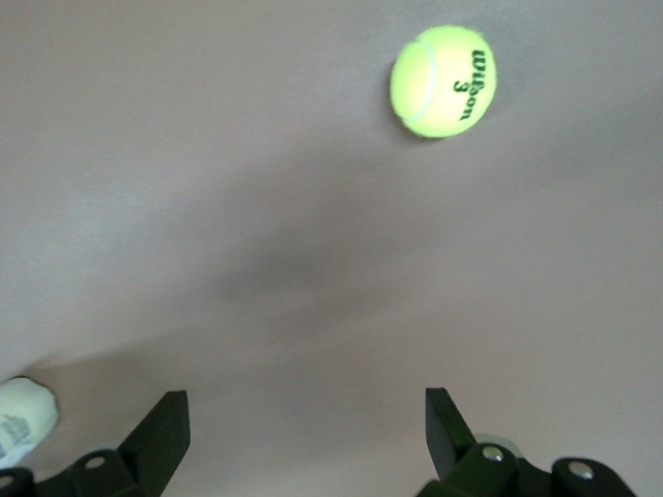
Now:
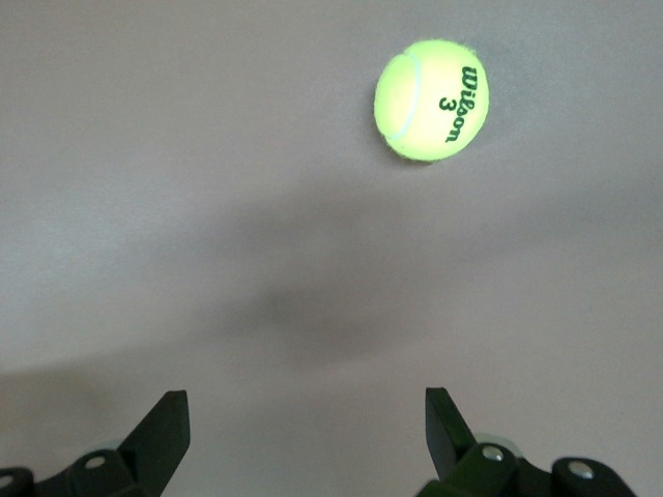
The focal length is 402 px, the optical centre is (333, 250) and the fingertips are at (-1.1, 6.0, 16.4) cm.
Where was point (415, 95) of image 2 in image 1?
[431, 81]
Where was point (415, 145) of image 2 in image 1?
[432, 125]
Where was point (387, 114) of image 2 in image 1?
[405, 99]
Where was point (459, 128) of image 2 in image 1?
[471, 107]
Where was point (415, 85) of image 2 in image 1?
[431, 71]
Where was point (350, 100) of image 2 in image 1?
[365, 85]
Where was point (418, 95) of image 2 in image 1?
[433, 81]
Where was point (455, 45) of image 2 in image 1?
[463, 29]
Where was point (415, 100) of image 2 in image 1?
[431, 86]
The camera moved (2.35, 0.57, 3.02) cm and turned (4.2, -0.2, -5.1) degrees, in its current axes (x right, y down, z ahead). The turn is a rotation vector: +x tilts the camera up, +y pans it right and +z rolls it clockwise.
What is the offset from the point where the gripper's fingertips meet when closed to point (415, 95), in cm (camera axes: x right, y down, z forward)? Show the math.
In image 1: (431, 81)
Lens distortion: small
Without the rotation = (431, 81) rotated by (-4.2, 0.2, 5.1) degrees = (443, 124)
Shift in y = 124 - 95 = 29 px
Pixels from centre = 124 - 250 = -126 px
Depth = (focal length * move down - pixels from centre * move ahead) / shift = (402 * 0.57 - (-126) * 3.02) / 29 = (229.14 - (-380.52)) / 29 = 609.66 / 29 = 21.0 cm
Right of the camera = (x - centre x) * depth / focal length = (415 - 333) * 21.0 / 402 = 4.3 cm
Down from the camera = (y - centre y) * depth / focal length = (95 - 250) * 21.0 / 402 = -8.1 cm
Offset = (right, down, depth) - fingertips = (4.3, -8.1, 21.0) - (-1.1, 6.0, 16.4) = (5.4, -14.1, 4.6) cm
If I closed now, would that point be between the fingertips? no
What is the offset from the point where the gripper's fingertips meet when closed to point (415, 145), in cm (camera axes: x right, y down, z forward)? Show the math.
In image 1: (432, 125)
Lens distortion: small
Without the rotation = (432, 125) rotated by (-4.2, 0.2, 5.1) degrees = (441, 166)
Shift in x = 441 - 415 = 26 px
Pixels from centre = 441 - 333 = 108 px
Depth = (focal length * move right - pixels from centre * move ahead) / shift = (402 * 2.35 - 108 * 3.02) / 26 = (944.7 - 326.16) / 26 = 618.54 / 26 = 23.8 cm
Right of the camera = (x - centre x) * depth / focal length = (415 - 333) * 23.8 / 402 = 4.9 cm
Down from the camera = (y - centre y) * depth / focal length = (145 - 250) * 23.8 / 402 = -6.2 cm
Offset = (right, down, depth) - fingertips = (4.9, -6.2, 23.8) - (-1.1, 6.0, 16.4) = (6.0, -12.2, 7.4) cm
If I closed now, would that point be between the fingertips? no
